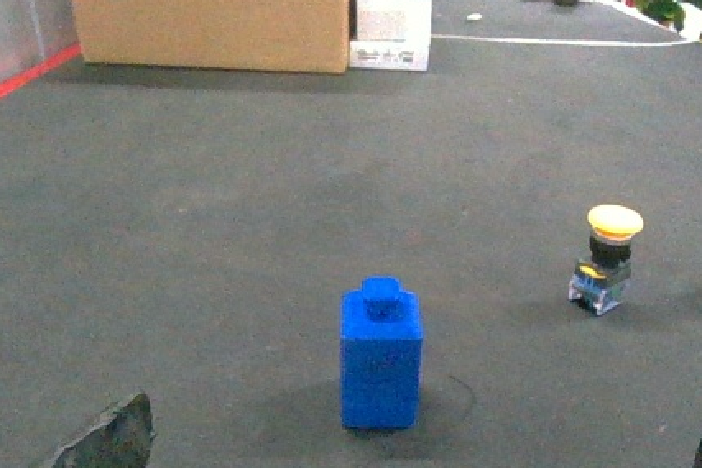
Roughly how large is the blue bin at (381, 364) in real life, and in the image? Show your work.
True span ~ 9.3 cm
Opposite edges: (381, 276), (381, 427)
Span in the image = 427 - 276 = 151 px
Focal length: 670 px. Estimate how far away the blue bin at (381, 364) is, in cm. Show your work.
Depth = focal length * true span / span in the image = 670 * 9.3 / 151 = 41.3 cm
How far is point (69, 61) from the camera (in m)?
1.170
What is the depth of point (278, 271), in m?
0.571
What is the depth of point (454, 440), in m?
0.402
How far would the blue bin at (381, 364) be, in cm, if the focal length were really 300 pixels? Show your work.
Depth = focal length * true span / span in the image = 300 * 9.3 / 151 = 18.5 cm
